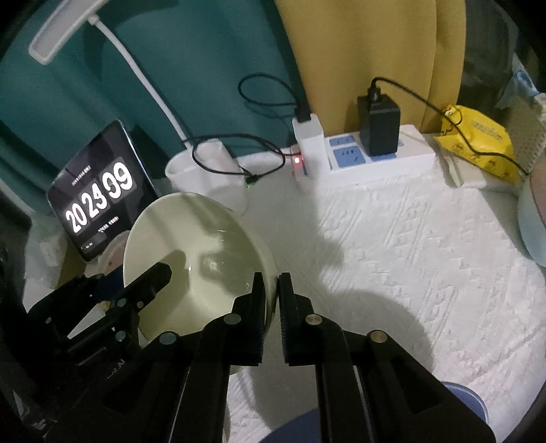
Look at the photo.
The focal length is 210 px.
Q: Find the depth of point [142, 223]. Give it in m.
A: 0.131 metres
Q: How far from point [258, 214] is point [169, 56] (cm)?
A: 22.7 centimetres
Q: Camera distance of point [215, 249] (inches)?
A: 6.6 inches
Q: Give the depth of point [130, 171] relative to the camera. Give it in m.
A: 0.262 metres
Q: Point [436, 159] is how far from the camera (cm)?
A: 21.2 centimetres
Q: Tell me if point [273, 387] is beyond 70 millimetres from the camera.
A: yes
